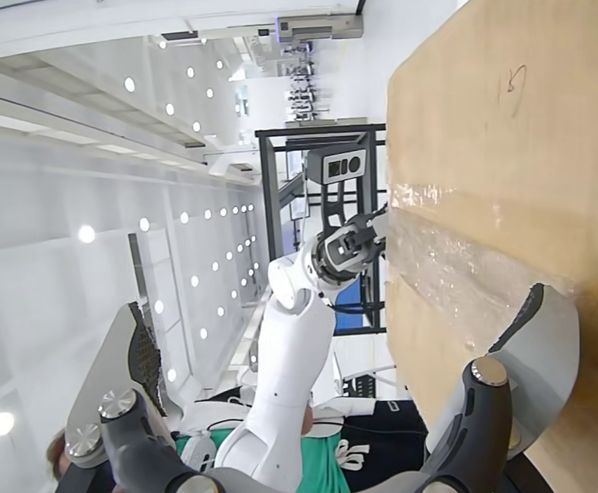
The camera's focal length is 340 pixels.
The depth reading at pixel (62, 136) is 3.78 m.
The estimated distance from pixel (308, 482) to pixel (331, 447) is 0.09 m.
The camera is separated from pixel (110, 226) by 4.61 m.
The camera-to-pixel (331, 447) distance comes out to 0.75 m.
